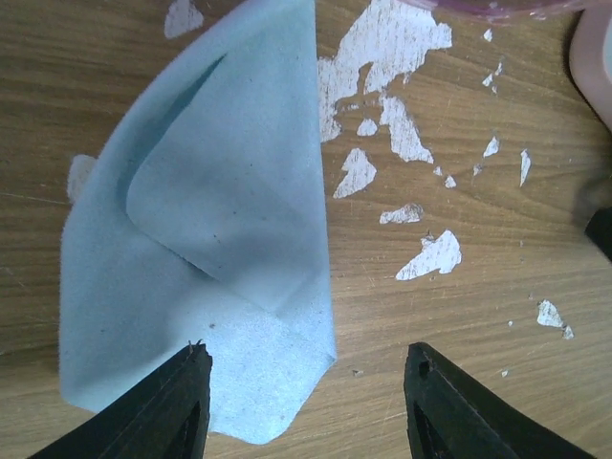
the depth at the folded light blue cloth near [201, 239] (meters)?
0.103 meters
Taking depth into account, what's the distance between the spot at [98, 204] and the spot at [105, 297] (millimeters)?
25 millimeters
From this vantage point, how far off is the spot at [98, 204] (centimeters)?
8.7 centimeters
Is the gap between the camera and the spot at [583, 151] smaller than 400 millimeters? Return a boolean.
True
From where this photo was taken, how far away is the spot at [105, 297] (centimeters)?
9.5 centimeters
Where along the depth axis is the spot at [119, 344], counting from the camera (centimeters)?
9.9 centimeters
